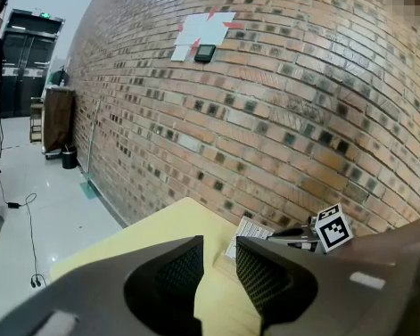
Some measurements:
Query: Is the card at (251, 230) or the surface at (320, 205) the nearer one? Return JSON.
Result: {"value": "card at (251, 230)"}
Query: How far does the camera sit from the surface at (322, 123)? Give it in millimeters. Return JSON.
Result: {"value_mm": 378}
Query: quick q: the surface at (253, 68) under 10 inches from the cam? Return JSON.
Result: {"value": false}
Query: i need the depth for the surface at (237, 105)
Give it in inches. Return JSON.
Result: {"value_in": 19.9}
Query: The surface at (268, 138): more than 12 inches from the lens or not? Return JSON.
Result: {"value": true}
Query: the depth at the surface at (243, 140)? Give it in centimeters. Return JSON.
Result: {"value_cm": 51.9}
